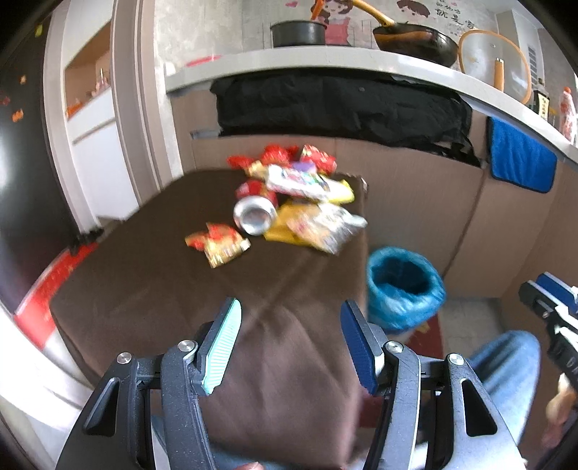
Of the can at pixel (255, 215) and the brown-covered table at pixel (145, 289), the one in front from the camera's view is the brown-covered table.
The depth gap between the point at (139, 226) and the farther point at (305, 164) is 8.3 cm.
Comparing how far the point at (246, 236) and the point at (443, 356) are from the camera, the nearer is the point at (246, 236).
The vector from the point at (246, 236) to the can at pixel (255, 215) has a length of 3.6 cm.
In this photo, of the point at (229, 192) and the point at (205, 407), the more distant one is the point at (229, 192).
